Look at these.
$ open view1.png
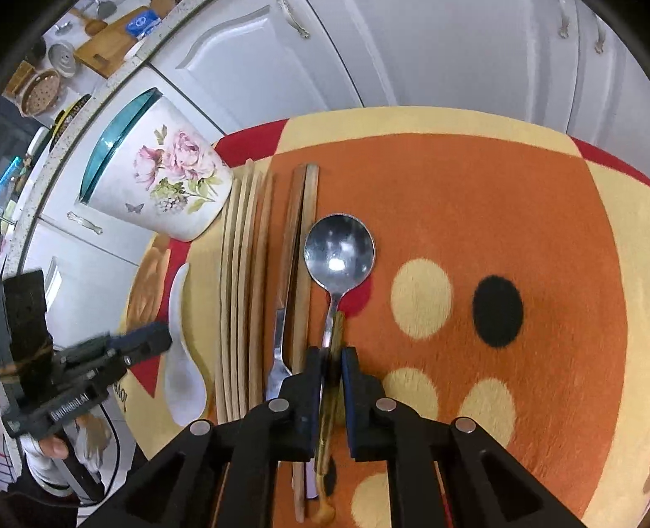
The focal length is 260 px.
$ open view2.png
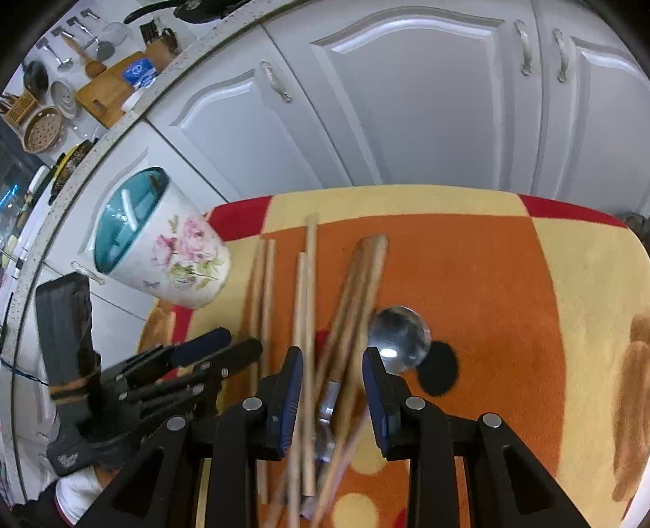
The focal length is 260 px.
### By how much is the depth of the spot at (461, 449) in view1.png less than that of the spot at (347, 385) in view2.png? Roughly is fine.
0.10 metres

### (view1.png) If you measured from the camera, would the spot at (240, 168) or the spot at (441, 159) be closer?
the spot at (441, 159)

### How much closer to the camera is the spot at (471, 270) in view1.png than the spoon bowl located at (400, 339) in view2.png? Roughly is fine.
0.03 metres

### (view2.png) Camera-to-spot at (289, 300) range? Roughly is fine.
0.21 metres

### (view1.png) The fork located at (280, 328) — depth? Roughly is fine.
0.14 metres

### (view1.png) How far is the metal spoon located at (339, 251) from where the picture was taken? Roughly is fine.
0.14 metres

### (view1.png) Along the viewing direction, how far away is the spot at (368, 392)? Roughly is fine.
0.08 metres

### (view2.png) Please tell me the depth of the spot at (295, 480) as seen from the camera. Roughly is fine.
0.12 metres

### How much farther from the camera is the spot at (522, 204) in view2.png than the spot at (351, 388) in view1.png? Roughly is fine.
0.08 metres

